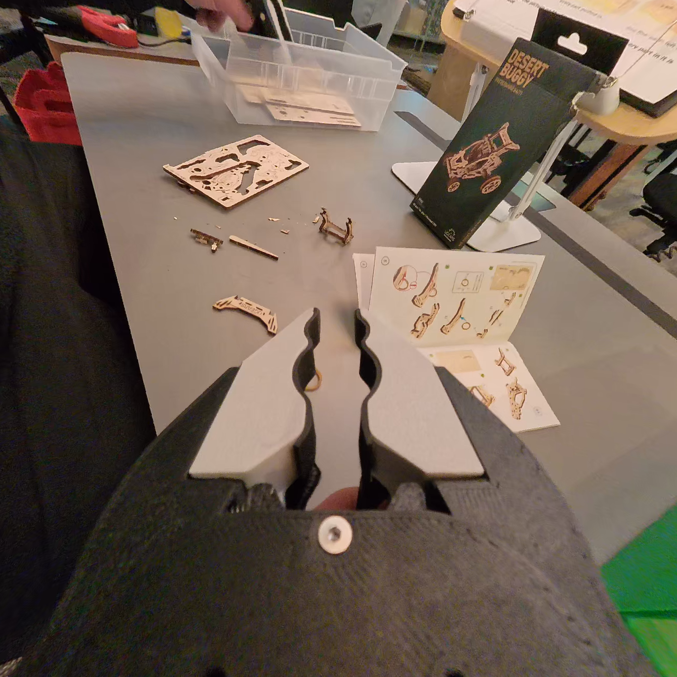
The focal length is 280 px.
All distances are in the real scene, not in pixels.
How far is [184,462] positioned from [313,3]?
0.861 m

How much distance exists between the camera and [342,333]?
0.832ft

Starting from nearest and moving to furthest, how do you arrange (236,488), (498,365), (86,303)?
(236,488)
(86,303)
(498,365)

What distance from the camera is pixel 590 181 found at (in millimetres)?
1819

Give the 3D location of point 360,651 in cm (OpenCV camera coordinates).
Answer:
(0.3, 4.2, 3.8)

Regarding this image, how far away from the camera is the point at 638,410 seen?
11.05 inches

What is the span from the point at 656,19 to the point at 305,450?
47.5 cm

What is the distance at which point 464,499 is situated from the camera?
5.8 cm

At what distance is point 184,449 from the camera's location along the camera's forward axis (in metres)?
0.068

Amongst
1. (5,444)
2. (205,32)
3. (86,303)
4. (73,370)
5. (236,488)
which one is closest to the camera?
(236,488)

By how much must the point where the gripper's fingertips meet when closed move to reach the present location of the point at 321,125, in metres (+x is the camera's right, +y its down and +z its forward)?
(-0.031, -0.354, 0.340)

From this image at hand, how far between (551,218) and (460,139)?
0.288 m

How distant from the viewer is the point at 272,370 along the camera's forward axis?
0.301ft

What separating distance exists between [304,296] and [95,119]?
370 millimetres

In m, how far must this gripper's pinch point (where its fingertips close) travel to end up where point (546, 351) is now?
0.265

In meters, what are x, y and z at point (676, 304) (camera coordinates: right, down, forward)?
(0.500, -0.050, 0.421)

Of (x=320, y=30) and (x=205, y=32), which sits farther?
(x=320, y=30)

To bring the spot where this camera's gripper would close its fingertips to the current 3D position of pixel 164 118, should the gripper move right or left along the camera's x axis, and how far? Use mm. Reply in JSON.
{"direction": "left", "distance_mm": 243}

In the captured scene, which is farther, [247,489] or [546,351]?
[546,351]

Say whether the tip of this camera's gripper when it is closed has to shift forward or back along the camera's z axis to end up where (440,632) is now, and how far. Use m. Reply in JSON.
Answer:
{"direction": "back", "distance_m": 0.113}

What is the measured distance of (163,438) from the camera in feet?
0.230

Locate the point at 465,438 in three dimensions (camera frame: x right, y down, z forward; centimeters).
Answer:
(3.2, 2.5, 7.1)

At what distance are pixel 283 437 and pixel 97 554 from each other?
3.8 centimetres

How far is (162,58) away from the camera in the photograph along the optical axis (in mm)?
506

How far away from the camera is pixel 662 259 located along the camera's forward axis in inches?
81.70

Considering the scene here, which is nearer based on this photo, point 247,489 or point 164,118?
point 247,489
